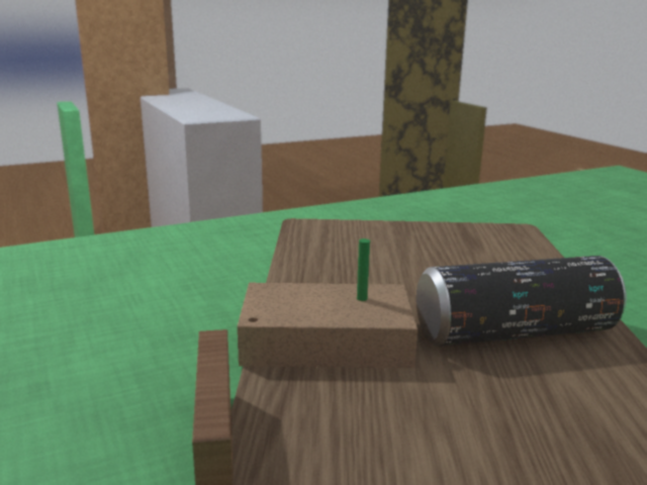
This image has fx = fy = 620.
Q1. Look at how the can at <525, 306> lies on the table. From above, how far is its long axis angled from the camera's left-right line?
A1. 12°.

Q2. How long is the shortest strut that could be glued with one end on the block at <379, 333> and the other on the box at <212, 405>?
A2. 2.9 cm.

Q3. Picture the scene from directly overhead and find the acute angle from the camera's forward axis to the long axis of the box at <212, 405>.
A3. 9°.

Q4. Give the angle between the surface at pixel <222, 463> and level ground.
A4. 90°.

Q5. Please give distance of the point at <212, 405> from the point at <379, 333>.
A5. 13.4 cm.

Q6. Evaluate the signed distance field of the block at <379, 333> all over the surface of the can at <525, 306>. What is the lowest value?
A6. 0.7 cm.

